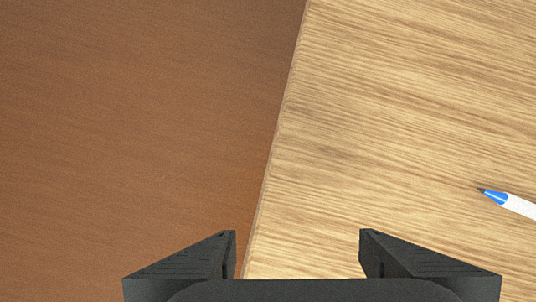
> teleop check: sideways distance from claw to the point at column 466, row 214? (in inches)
4.5 in to the right.
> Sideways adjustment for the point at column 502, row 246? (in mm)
I'd say 135 mm to the right.
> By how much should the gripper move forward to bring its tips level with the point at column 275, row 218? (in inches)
1.5 in or so.
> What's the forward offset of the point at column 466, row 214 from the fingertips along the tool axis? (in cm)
Around 6.1 cm forward.
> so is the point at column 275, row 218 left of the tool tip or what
Yes.
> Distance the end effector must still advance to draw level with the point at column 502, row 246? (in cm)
Approx. 5.3 cm.
